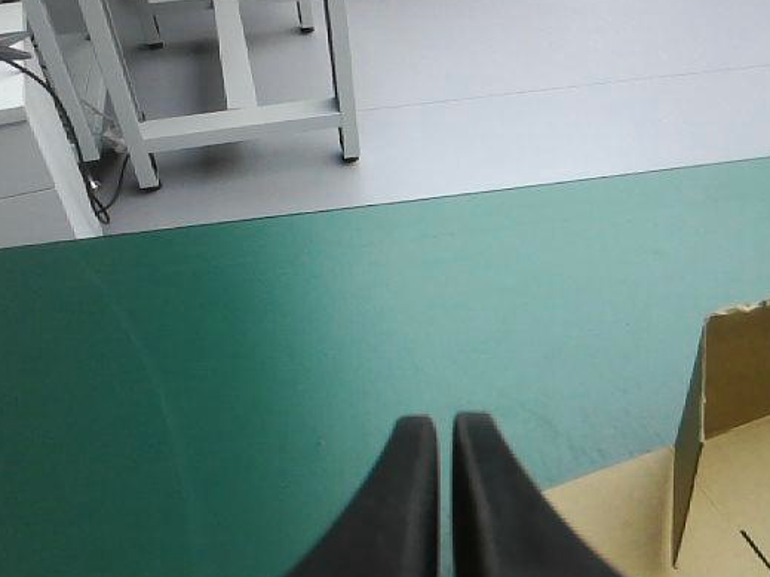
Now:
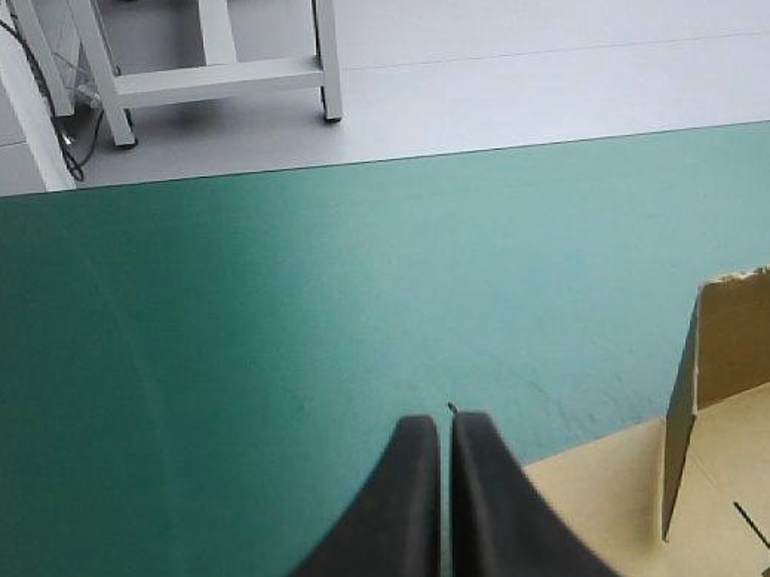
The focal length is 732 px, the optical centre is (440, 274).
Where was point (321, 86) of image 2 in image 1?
[339, 127]
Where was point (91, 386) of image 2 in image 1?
[116, 422]
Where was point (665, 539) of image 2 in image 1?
[674, 565]
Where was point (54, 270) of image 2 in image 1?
[82, 311]
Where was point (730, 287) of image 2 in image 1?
[735, 319]
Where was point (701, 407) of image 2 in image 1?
[708, 436]
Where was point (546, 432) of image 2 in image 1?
[555, 464]
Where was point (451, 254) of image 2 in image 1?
[462, 291]
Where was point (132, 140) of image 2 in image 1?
[156, 183]
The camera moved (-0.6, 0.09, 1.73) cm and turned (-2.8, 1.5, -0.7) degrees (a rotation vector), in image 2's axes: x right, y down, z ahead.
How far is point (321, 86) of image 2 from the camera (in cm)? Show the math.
Same point in image 1: (339, 127)
Lens distortion: small
Without the rotation = (339, 127) rotated by (2.8, -1.5, 0.7) degrees = (320, 87)
Disparity in x = 320 - 321 = -1 px, too small to triangulate
Estimated depth ≈ 205.8 cm
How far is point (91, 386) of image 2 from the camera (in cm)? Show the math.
Same point in image 1: (116, 422)
Lens distortion: small
Without the rotation = (116, 422) rotated by (2.8, -1.5, 0.7) degrees = (94, 383)
Disparity in x = 94 - 91 = 3 px, too small to triangulate
Estimated depth ≈ 45.5 cm
